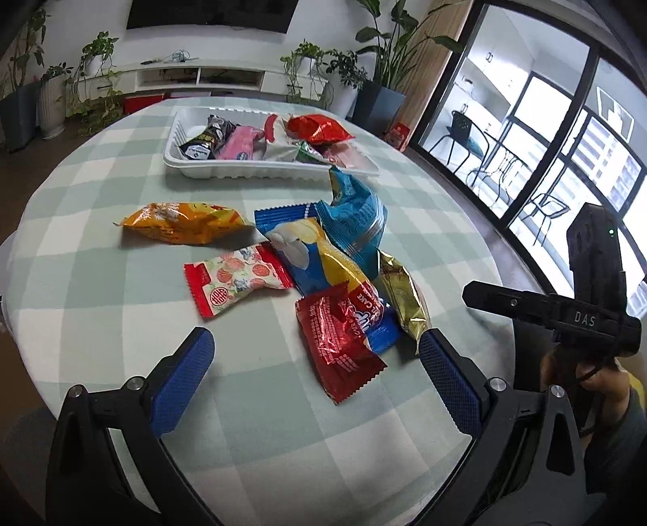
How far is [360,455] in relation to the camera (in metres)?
0.12

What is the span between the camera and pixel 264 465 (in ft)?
0.35

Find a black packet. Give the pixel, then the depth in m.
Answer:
(206, 137), 0.257 m

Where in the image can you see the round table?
[101, 308]

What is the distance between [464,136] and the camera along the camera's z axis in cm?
233.8

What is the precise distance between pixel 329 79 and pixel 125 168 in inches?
90.36

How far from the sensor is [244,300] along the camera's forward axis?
0.18 metres

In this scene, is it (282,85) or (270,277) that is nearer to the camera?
(270,277)

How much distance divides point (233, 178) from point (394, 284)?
22.1 cm

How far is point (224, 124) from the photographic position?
1.006ft

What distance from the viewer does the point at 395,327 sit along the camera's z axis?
0.19 meters

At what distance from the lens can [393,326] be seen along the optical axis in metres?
0.19

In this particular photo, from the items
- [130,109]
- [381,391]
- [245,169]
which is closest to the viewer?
[381,391]

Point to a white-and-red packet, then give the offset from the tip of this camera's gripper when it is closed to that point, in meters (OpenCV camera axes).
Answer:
[279, 143], offset (-0.049, -0.189, 0.175)

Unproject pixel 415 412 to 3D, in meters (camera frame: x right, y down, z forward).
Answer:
(0.076, 0.118, 0.155)

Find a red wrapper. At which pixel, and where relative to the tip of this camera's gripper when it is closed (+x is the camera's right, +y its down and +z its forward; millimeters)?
(338,340), offset (14, 17, 24)

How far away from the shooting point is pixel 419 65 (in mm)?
1909

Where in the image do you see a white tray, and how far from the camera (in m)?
(259, 169), 0.279 m

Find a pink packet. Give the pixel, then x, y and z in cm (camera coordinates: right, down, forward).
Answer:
[241,142], at (-10.0, -15.6, 29.8)

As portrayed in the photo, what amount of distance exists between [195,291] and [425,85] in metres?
2.99

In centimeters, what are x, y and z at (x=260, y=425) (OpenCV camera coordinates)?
(-3.4, 10.1, 12.5)

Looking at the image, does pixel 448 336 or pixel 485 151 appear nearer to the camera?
pixel 448 336

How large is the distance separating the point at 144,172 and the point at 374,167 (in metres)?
0.32
